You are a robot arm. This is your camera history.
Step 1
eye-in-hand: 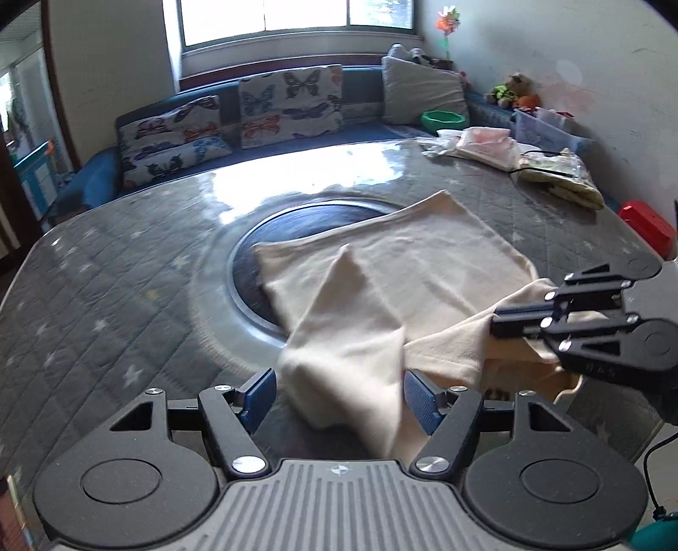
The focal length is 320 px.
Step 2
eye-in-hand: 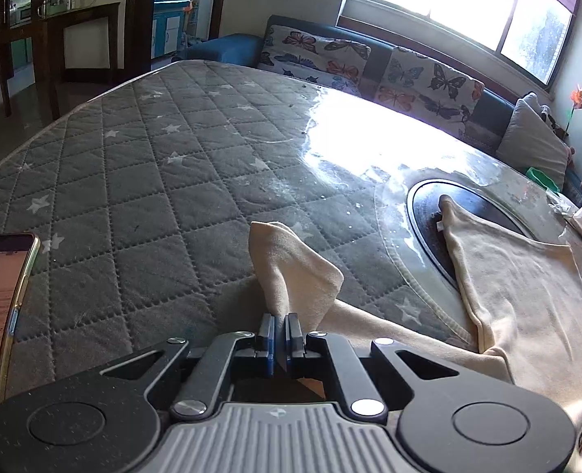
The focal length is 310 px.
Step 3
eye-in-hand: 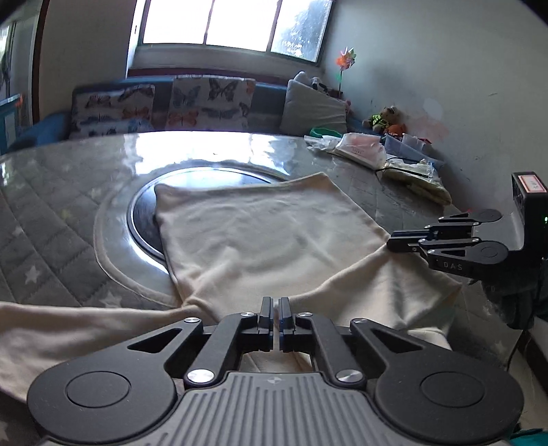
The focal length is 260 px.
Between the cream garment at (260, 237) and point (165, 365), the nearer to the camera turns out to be point (165, 365).
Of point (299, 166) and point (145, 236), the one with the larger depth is point (299, 166).
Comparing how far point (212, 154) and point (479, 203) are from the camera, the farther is point (479, 203).
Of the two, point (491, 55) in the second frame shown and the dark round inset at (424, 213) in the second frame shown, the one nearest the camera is the dark round inset at (424, 213) in the second frame shown.
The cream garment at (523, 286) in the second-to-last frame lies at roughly 271 mm from the camera.
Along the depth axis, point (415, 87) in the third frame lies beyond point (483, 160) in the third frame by 347 mm.
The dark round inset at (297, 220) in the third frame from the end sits 411 mm from the camera.
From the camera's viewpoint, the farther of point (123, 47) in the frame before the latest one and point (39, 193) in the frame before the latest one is point (123, 47) in the frame before the latest one.
